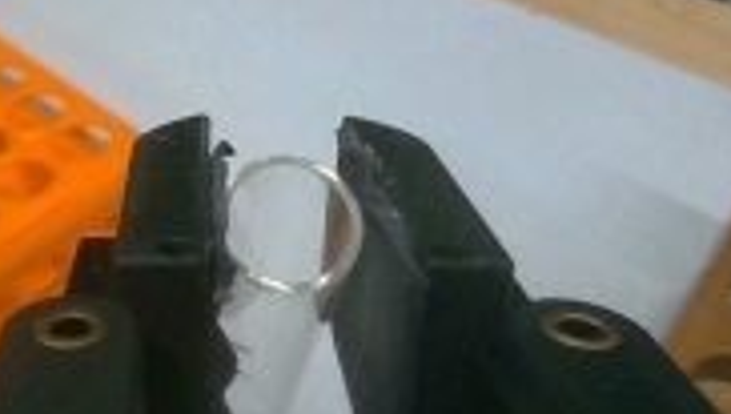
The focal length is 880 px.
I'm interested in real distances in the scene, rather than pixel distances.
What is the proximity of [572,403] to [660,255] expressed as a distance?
26.7 centimetres

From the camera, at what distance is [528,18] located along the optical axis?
414 millimetres

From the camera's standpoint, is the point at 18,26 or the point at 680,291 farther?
the point at 18,26

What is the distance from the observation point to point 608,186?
0.341 metres

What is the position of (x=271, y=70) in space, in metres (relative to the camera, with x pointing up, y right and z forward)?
(0.059, -0.041, 0.372)

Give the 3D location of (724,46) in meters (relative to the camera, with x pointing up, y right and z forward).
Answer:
(0.077, 0.165, 0.447)

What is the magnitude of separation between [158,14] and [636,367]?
355mm

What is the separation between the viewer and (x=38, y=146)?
25.7 centimetres

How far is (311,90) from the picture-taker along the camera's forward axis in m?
0.365

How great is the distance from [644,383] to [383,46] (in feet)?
1.086

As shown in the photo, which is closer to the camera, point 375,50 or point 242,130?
point 242,130

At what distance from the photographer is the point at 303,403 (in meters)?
0.263

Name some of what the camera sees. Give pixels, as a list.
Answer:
- clear glass tube (271, 279)

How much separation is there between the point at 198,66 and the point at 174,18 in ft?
0.128

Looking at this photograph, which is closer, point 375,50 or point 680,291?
point 680,291

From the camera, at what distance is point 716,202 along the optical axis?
13.46 inches

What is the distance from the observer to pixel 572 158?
1.152 ft

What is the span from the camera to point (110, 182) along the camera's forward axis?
0.251m
